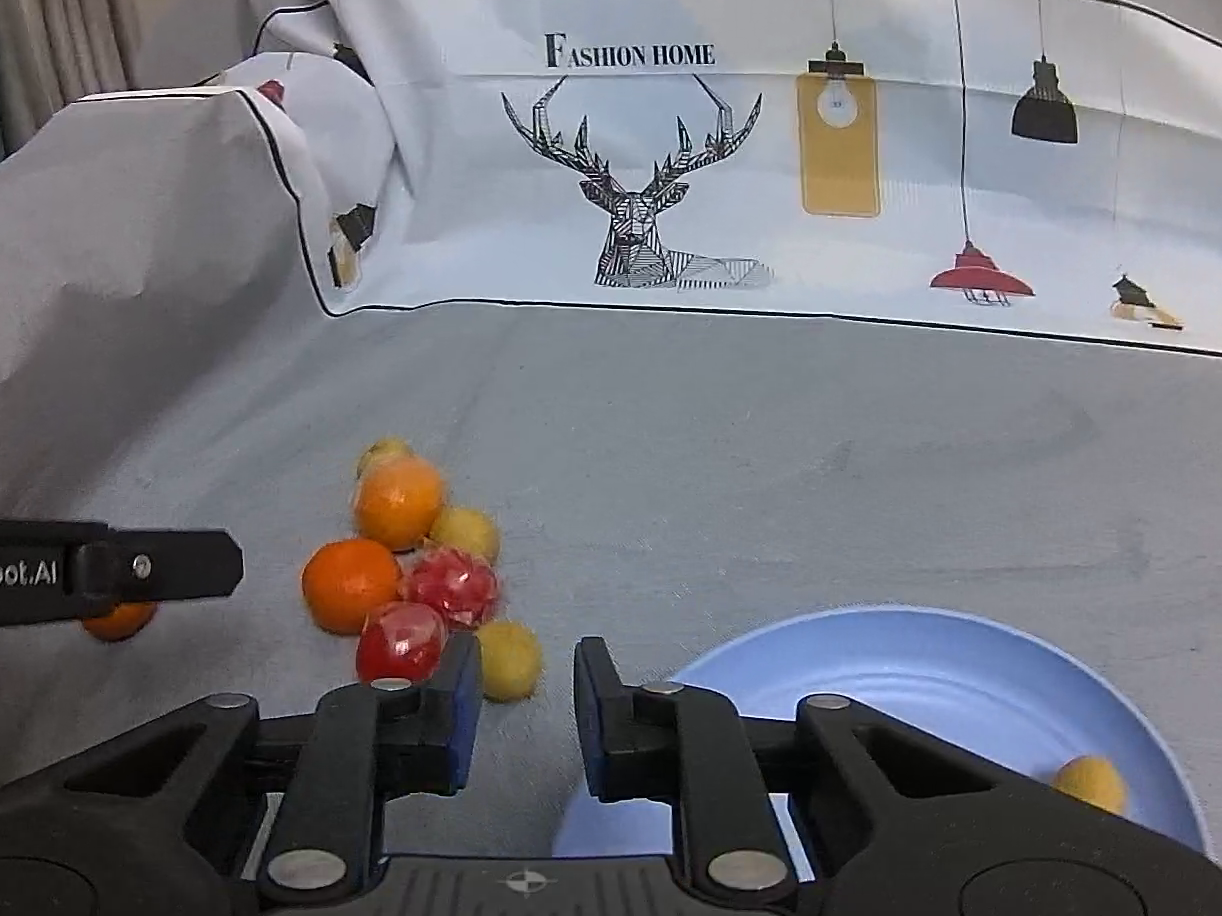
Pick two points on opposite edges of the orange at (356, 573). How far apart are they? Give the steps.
Real size ~ 3.8 cm
Edges: (312, 615), (385, 547)
Size in the image = sqrt((385 - 312)**2 + (615 - 547)**2) = 100 px
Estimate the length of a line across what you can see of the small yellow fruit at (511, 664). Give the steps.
Real size ~ 2.7 cm
Edges: (507, 620), (515, 699)
Size in the image = sqrt((515 - 507)**2 + (699 - 620)**2) = 79 px
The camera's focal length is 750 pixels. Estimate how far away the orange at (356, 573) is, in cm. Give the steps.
Depth = focal length * real size / size in the image = 750 * 3.8 / 100 = 28.5 cm
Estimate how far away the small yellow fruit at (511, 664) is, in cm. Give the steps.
Depth = focal length * real size / size in the image = 750 * 2.7 / 79 = 25.6 cm
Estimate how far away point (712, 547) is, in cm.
29.7
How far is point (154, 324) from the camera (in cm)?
34.2
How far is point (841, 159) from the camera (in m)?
0.487
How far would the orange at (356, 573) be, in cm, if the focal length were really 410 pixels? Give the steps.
Depth = focal length * real size / size in the image = 410 * 3.8 / 100 = 15.6 cm
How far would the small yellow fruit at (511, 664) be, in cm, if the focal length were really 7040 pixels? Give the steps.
Depth = focal length * real size / size in the image = 7040 * 2.7 / 79 = 240.6 cm
